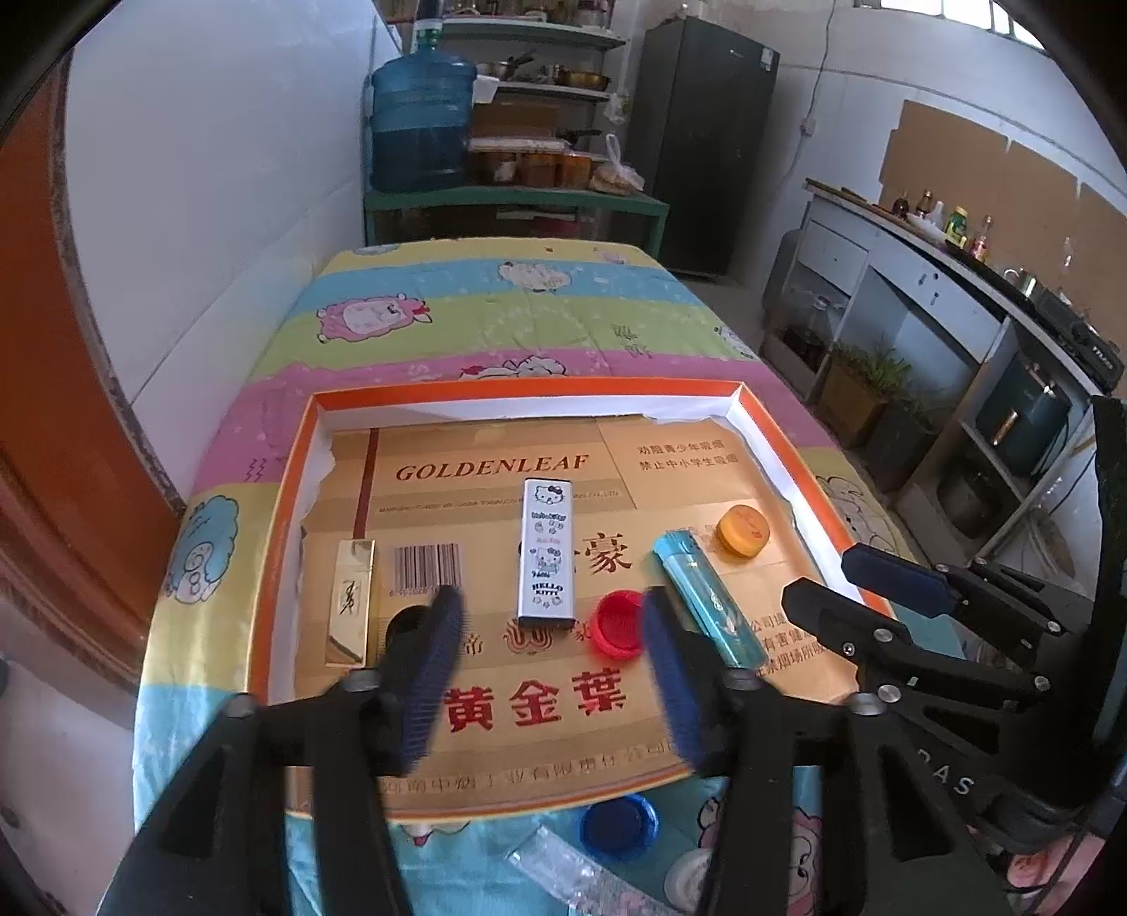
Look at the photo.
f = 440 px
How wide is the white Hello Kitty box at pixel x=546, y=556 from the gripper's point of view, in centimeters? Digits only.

2.5

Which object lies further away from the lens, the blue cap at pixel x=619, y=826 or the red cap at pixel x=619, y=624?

red cap

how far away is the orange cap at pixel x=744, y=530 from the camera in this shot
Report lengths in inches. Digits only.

8.8

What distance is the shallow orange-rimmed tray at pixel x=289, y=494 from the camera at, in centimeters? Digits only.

19.0

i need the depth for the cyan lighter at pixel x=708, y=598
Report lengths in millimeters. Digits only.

193

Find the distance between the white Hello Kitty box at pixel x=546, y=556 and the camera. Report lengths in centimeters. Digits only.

19.8

